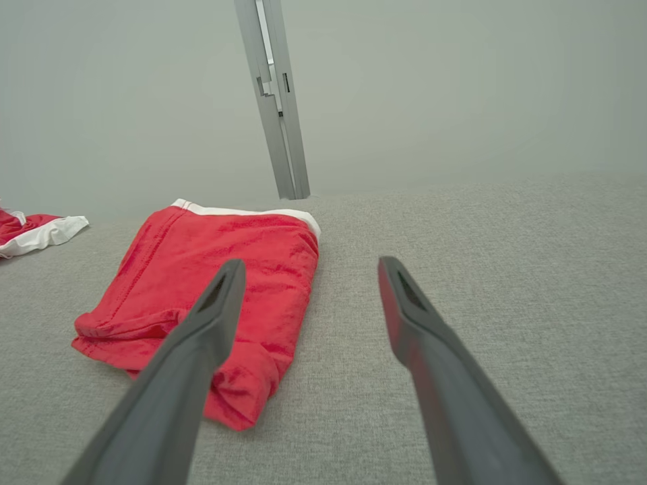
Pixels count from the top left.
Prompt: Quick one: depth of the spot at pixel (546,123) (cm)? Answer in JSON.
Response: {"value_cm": 66.2}

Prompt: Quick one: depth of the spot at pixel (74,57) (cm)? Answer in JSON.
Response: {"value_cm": 63.2}

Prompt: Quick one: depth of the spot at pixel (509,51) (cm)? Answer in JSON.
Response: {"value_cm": 60.1}

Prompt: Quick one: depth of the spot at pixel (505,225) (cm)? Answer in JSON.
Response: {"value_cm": 33.3}

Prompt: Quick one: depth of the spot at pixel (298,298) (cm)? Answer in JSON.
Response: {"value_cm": 24.3}

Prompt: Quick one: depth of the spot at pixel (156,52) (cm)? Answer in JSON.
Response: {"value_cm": 62.7}

